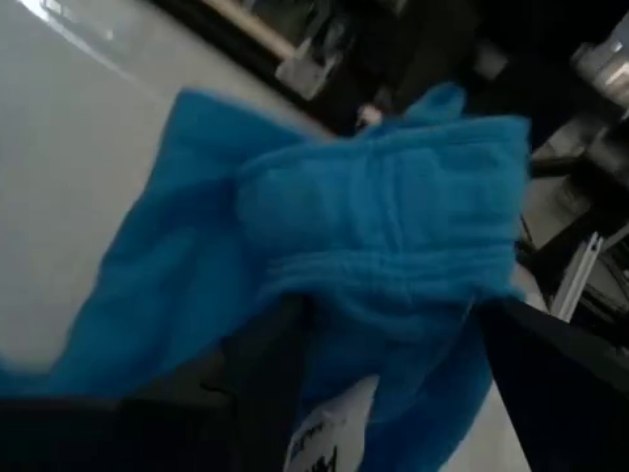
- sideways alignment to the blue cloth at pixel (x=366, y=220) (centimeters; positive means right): -1
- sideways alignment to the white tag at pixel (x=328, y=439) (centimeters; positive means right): -2
